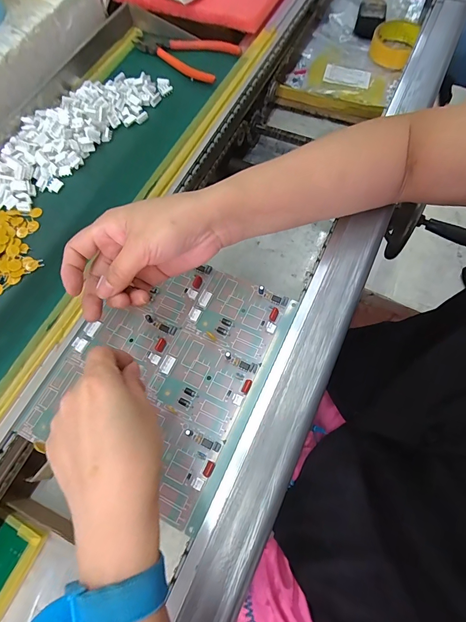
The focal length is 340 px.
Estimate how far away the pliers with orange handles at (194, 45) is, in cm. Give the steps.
Endpoints: (135, 42), (242, 53)
Actual size ≈ 14.7 cm
Size in pixels = √((242 − 135)² + (53 − 42)²) = 108 px
Distance = focal length × actual size ÷ size in pixels = 340 × 14.7 ÷ 108 = 46.3 cm
